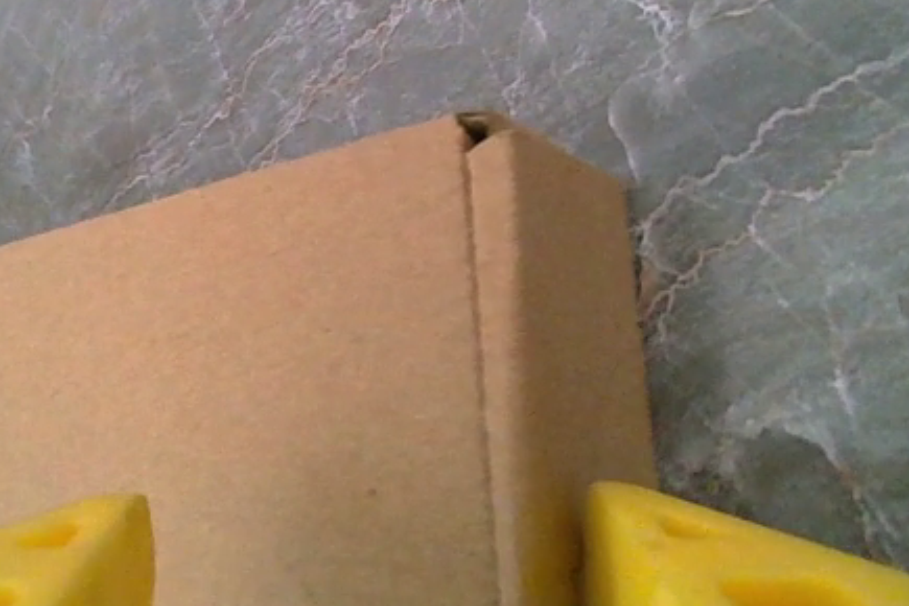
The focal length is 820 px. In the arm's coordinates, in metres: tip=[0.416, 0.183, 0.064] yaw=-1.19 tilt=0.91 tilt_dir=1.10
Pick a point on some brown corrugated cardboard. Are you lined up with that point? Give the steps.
Brown corrugated cardboard: at (358, 364)
Where the gripper would land if it went straight down: (379, 524)
Gap right in the picture ≈ -0.003 m
Gap up in the picture ≈ 0.019 m
Picture right, in the arm's axes = (cos(yaw), sin(yaw)) = (cos(-1.19), sin(-1.19)) = (0.372, -0.928)
Picture up, in the arm's axes = (-sin(yaw), cos(yaw)) = (0.928, 0.372)
Move = gap right × picture right + gap up × picture up = -0.003 × (0.372, -0.928) + 0.019 × (0.928, 0.372) = (0.017, 0.010) m
Target = tip + move = (0.416, 0.183) + (0.017, 0.010) = (0.433, 0.193) m
Length of the move = √(0.017² + 0.010²) = 0.01972 m
Lined up (within 0.02 m)? 0.01972 < 0.02, so yes
